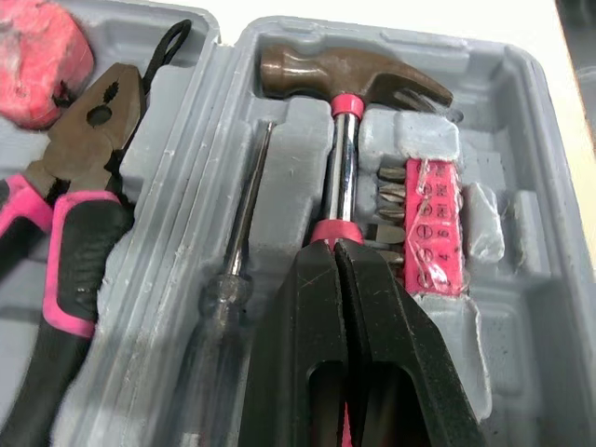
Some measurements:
At which pixel can you see the pliers, and how far away, in cm?
(85, 186), 11.6 cm

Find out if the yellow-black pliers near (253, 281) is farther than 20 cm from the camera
I'd need a view that shows the yellow-black pliers, and this one doesn't.

